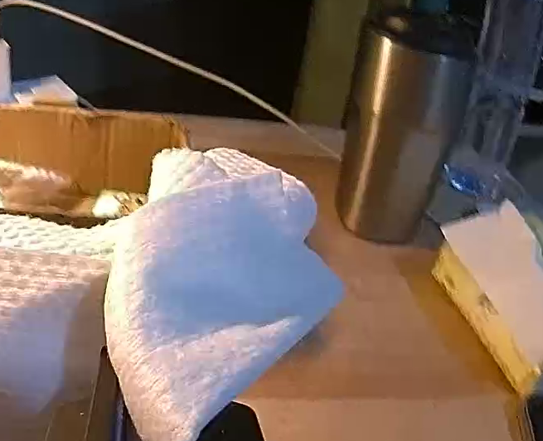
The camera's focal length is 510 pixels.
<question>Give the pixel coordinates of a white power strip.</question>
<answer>I don't see any white power strip in this image.</answer>
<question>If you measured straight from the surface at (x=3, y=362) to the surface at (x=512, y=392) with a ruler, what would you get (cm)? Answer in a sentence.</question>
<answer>It's about 29.5 cm.</answer>
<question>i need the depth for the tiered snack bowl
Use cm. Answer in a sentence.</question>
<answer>The camera can't see the tiered snack bowl from here.</answer>
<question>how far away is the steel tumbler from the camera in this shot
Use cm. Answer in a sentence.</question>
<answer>It's roughly 33.8 cm from the lens.</answer>
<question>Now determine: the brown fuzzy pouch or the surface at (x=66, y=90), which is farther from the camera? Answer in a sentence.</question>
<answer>I can't tell, because I don't see any brown fuzzy pouch.</answer>
